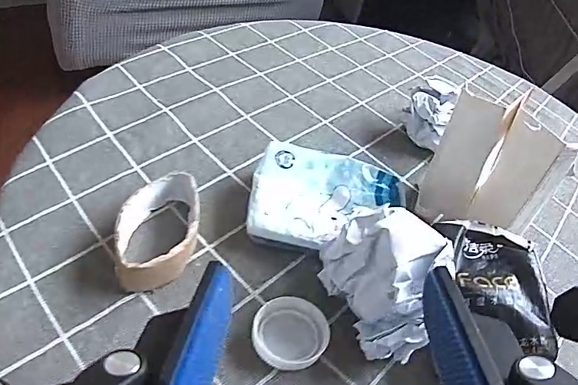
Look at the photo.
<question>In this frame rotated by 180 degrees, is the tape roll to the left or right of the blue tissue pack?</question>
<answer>Right.</answer>
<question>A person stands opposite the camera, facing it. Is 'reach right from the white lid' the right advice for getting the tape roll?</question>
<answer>Yes.</answer>
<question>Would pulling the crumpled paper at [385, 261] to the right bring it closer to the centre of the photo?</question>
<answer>No.</answer>
